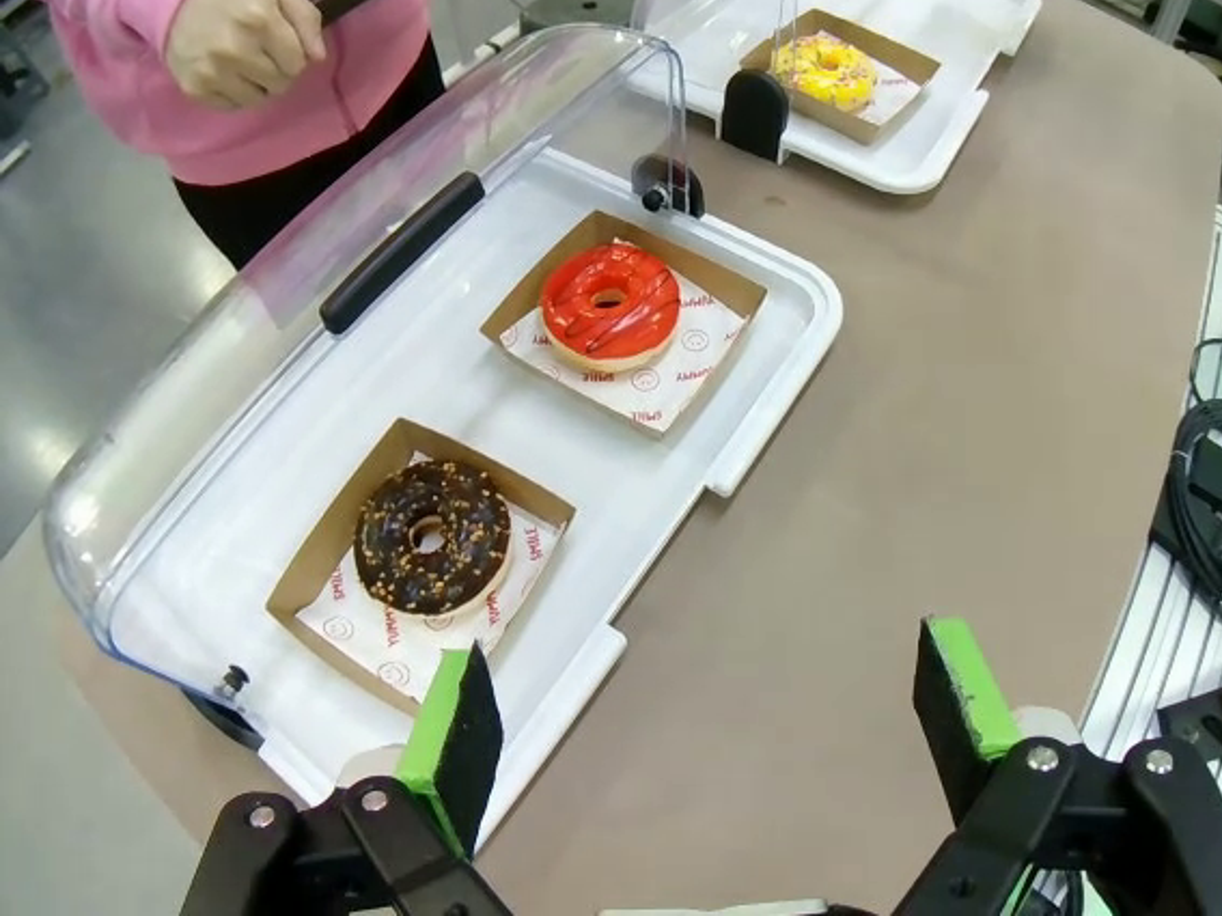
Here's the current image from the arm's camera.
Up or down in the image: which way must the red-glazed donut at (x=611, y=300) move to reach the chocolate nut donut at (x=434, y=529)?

down

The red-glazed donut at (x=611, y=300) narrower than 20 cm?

yes

